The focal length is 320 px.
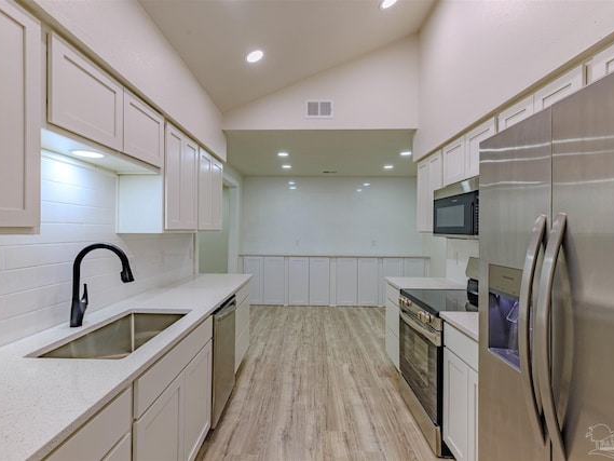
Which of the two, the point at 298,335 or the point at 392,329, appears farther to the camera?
the point at 298,335

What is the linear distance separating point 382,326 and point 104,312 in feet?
12.4

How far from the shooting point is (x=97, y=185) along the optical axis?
1.91 meters

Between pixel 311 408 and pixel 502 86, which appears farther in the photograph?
pixel 311 408

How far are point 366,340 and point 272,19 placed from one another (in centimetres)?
362

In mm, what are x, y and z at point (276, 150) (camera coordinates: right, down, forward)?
(-409, -1067, 4212)

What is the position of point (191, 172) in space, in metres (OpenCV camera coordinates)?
(-0.99, -0.50, 2.67)

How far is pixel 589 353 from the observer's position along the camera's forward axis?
0.76 m

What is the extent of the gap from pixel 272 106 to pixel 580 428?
334 centimetres

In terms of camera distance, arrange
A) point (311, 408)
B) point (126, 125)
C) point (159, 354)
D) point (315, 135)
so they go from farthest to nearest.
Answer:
point (315, 135)
point (311, 408)
point (126, 125)
point (159, 354)

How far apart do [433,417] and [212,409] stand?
4.70 ft

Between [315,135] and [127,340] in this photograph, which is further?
[315,135]

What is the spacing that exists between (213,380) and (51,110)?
173 cm

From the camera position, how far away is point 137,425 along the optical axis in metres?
1.15

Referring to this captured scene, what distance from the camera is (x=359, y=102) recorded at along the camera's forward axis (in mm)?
3342

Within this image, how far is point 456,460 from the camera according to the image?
1797mm

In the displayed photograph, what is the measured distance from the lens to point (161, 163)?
2.10 m

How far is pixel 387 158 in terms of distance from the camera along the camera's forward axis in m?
4.59

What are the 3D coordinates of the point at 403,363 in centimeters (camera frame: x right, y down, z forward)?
(80, 111, 266)

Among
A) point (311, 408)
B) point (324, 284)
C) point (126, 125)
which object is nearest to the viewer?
point (126, 125)

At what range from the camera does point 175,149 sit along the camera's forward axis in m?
2.34

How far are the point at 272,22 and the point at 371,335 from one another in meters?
3.75

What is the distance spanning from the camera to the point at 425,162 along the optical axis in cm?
329
